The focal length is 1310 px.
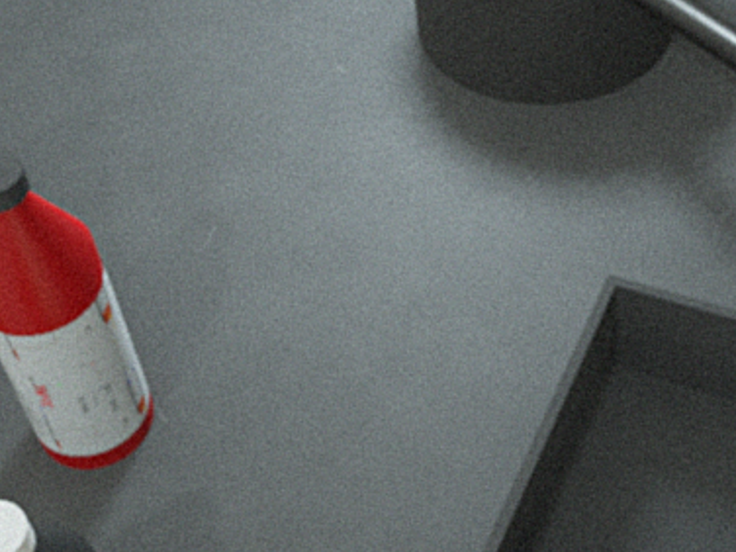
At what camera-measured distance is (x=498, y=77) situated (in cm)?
92.3

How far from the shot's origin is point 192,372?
80.5 centimetres

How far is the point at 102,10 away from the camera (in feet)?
3.453

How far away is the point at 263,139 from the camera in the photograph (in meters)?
0.936

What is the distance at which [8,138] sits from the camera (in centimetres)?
96.2

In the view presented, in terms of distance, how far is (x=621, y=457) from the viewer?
0.735 m

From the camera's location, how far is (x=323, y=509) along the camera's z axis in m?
0.734
